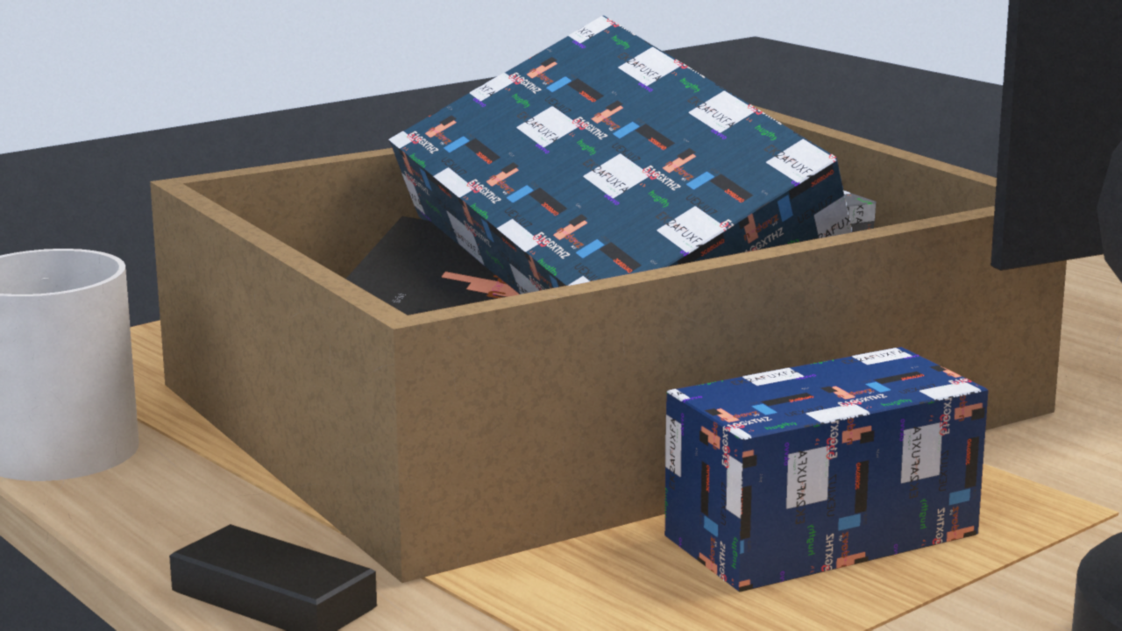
Judging by depth only, is the mug at pixel (65, 365) nearer to the viewer than the block at pixel (273, 580)?
No.
which one is more distant the point at (1031, 595) or the point at (654, 144)
point at (654, 144)
how far away is the box at pixel (613, 167) from the camera in this shot
(in m) Roughly is fine. Leave out the unit.
1.03
the depth at the point at (677, 447), in m? Roughly is fine. Leave out the unit.
0.89
Report the depth value at the point at (552, 124). (in m) Roughly is fine. Leave out the unit.
1.07
Is the point at (774, 528) less than 0.35 m away from where the picture was taken?
No.
